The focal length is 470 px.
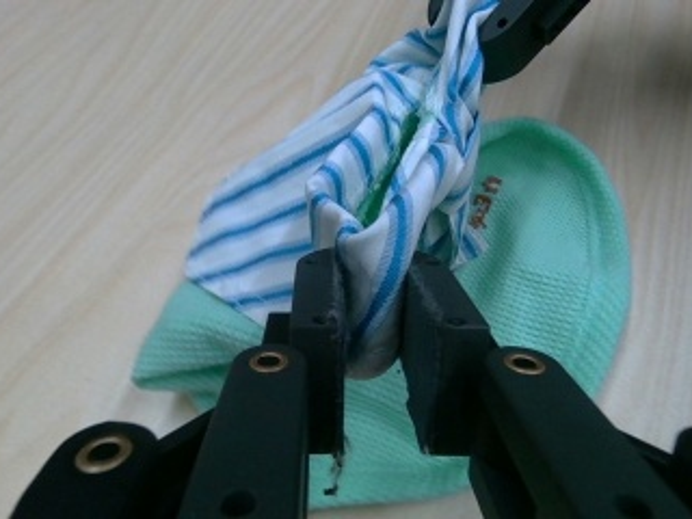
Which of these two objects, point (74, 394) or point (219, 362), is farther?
point (74, 394)

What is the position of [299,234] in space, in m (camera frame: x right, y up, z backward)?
(-0.013, 0.007, -0.128)

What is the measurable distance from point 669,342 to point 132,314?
200 millimetres

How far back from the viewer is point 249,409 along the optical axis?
0.196ft

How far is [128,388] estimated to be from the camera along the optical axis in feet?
0.538

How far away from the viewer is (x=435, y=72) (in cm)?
12.3

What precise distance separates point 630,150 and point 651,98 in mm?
43

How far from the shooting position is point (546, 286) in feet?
0.584

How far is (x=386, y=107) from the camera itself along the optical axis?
0.112 meters

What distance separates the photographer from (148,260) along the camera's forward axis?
193mm

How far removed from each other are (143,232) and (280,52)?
139mm

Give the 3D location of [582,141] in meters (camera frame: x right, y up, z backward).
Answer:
(0.113, 0.056, -0.228)

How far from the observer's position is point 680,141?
0.747ft

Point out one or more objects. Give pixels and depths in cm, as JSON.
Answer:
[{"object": "striped cloth", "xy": [377, 195], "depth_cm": 10.5}]

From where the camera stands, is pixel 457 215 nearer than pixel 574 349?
Yes

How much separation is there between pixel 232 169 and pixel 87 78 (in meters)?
0.120

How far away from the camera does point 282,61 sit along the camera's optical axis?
26.7cm
